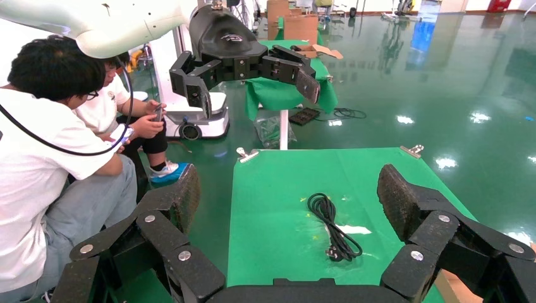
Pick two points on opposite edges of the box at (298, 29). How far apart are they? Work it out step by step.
Actual size ≈ 27.5 cm
Opposite edges: (284, 29), (317, 29)
Size in the image = 317 − 284 = 33 px
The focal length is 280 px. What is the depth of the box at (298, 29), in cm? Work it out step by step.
Depth = focal length × actual size ÷ size in the image = 280 × 27.5 ÷ 33 = 233.3 cm
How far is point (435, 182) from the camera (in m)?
0.780
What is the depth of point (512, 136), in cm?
188.5
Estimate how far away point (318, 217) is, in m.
0.667
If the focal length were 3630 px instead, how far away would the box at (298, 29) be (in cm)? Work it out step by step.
Depth = focal length × actual size ÷ size in the image = 3630 × 27.5 ÷ 33 = 3025.0 cm
